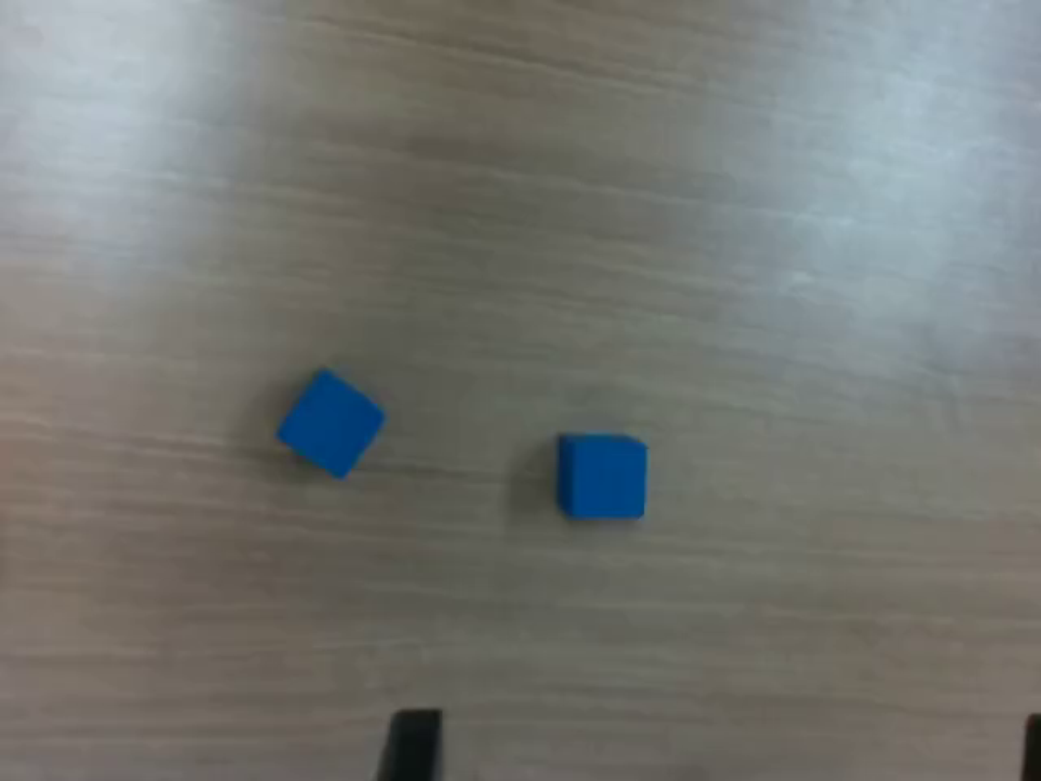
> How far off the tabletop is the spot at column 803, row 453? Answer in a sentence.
Its height is 0.0 inches.
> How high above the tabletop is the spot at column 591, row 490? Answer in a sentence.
Its height is 1.1 inches.
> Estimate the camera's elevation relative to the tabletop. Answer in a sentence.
It's 13.5 inches up.
